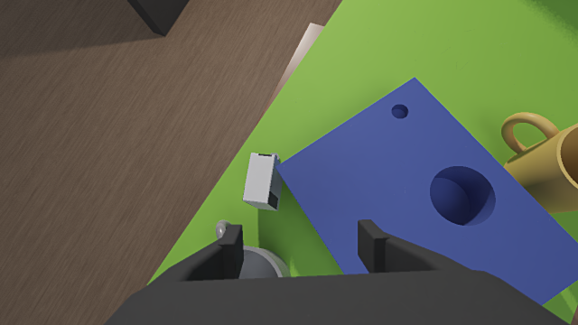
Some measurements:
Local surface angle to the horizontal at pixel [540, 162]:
90°
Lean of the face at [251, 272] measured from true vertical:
90°
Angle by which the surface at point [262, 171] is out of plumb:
90°
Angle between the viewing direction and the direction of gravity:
19°
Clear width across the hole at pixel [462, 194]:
5.4 centimetres
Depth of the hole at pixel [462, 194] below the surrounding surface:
4.6 centimetres
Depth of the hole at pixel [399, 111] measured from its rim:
1.1 centimetres
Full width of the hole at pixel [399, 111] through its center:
1.7 centimetres
